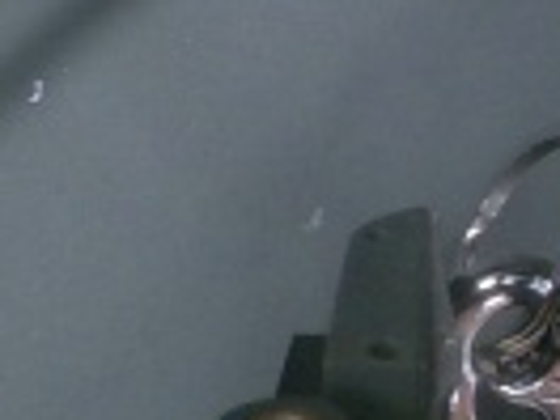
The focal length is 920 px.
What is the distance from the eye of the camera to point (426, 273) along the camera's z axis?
0.092 meters

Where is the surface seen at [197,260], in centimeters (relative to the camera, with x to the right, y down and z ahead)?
(-1.3, 0.8, 15.5)

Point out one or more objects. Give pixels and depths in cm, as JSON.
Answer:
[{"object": "dark oval plastic tray", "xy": [53, 103], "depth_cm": 15.4}]

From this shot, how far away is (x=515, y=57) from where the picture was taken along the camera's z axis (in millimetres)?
152

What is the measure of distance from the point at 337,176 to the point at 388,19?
0.027 meters

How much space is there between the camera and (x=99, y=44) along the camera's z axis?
0.505 ft

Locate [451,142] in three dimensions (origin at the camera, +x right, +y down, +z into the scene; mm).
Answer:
(29, -11, 152)

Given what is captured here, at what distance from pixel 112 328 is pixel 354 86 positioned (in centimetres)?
5.6

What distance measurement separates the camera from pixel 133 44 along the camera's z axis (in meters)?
0.154

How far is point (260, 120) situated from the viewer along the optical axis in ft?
0.504

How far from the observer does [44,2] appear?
154 mm

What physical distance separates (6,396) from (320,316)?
0.171ft

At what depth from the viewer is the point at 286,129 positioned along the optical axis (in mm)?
153

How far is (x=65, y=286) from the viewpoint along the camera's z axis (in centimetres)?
15.6

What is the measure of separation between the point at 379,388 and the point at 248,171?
80 mm
